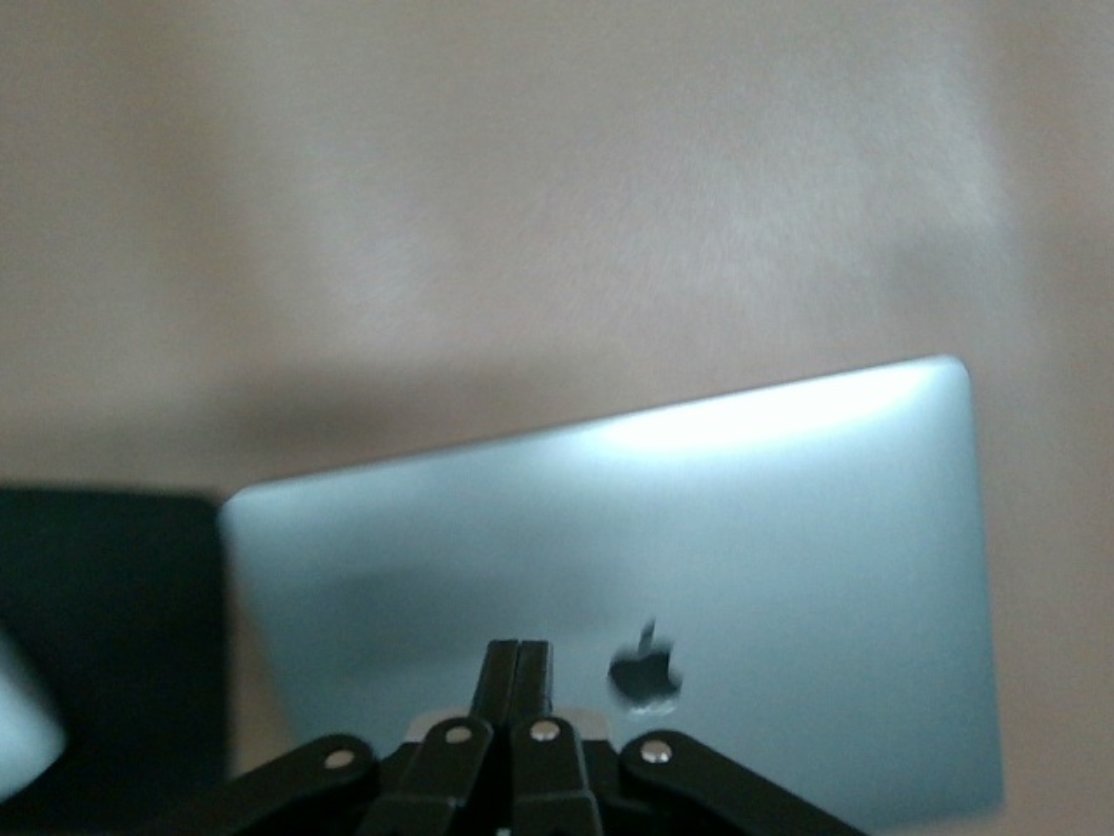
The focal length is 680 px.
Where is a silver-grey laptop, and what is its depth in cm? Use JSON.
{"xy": [784, 535], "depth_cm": 28.0}
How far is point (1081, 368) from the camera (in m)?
0.278
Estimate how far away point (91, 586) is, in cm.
27.6
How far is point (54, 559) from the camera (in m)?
0.274
